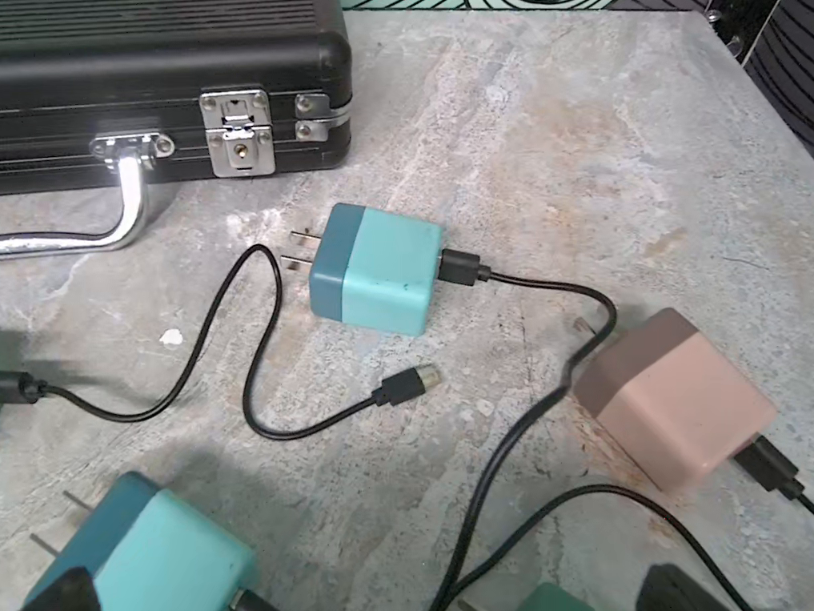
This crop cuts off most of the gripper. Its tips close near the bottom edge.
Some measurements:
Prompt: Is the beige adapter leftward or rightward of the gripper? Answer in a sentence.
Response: The beige adapter is positioned to the gripper's right.

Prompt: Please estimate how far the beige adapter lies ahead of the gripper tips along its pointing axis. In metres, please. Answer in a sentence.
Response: The remaining forward travel before the fingers are even with the beige adapter is 0.083 meters.

